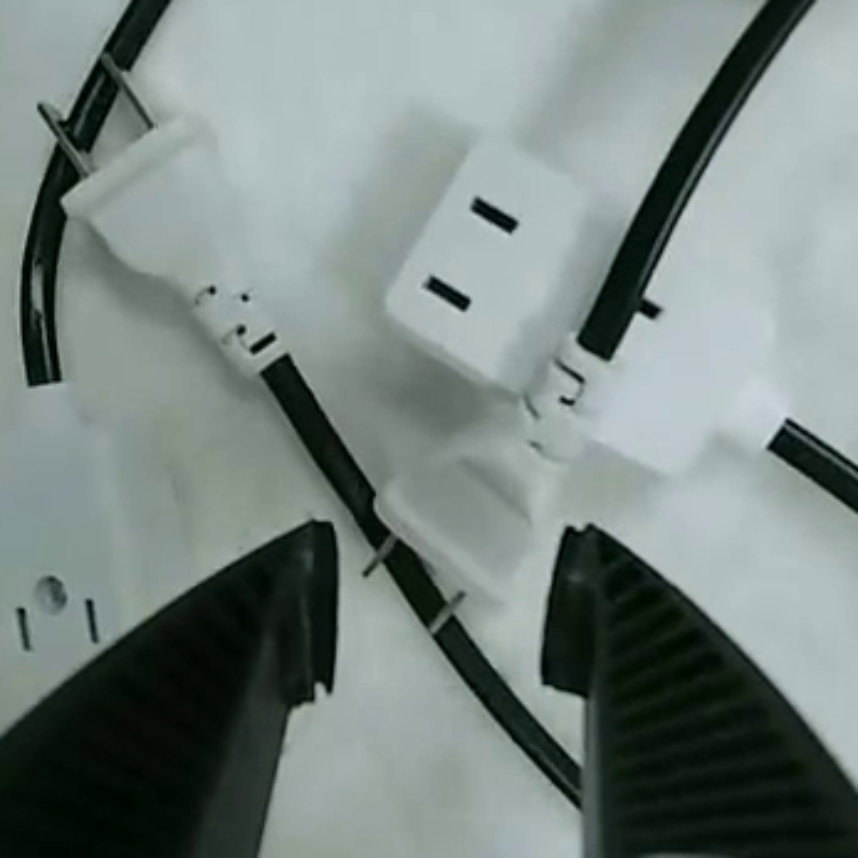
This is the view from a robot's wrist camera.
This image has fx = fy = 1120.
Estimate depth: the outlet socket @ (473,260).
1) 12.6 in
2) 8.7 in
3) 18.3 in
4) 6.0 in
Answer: 4
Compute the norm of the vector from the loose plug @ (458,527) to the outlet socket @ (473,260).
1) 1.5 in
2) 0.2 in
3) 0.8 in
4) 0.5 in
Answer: 1
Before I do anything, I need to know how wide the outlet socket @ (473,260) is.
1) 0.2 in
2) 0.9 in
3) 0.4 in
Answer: 2
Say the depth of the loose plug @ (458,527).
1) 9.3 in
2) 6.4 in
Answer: 2
